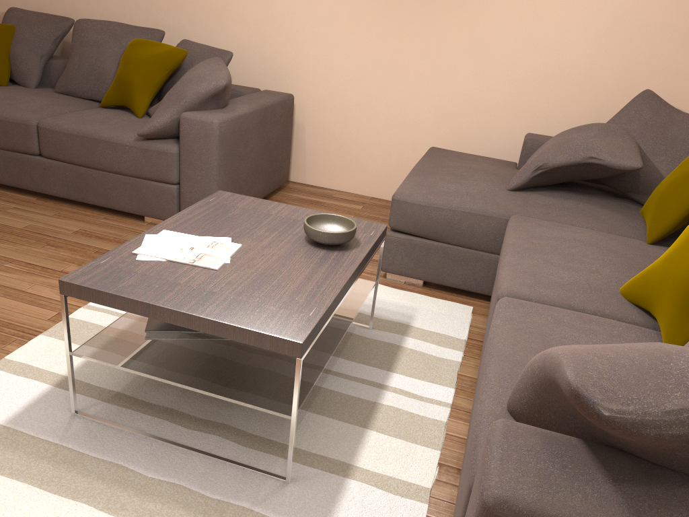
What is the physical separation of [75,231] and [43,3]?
267 centimetres

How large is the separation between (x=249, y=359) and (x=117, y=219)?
7.15ft

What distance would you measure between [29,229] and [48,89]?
1661 millimetres

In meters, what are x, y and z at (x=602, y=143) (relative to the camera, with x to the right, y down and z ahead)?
(1.38, -0.62, 3.19)

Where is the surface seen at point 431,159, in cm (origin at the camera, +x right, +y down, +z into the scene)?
(58, -66, 396)

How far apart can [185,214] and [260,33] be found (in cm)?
260

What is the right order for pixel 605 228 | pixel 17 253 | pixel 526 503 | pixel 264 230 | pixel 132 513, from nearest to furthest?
1. pixel 526 503
2. pixel 132 513
3. pixel 264 230
4. pixel 605 228
5. pixel 17 253

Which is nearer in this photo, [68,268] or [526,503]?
[526,503]

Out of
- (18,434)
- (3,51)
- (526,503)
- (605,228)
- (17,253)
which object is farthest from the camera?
(3,51)

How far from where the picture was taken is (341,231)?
2.54 m

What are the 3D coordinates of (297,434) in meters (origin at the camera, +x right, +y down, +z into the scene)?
(-0.17, 0.65, 2.21)

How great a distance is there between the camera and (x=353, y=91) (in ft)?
15.2

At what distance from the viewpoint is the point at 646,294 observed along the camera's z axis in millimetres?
2140

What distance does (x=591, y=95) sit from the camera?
13.6ft

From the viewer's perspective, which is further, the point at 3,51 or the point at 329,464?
the point at 3,51

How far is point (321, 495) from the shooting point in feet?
6.42

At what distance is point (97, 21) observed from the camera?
4.52 m

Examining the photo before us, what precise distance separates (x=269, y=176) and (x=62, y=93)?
68.9 inches

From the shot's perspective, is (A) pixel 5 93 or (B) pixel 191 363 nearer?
(B) pixel 191 363

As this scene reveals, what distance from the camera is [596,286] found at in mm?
2339

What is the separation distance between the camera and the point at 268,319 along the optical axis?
1865mm

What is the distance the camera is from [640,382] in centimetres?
105

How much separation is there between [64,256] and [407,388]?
208 centimetres
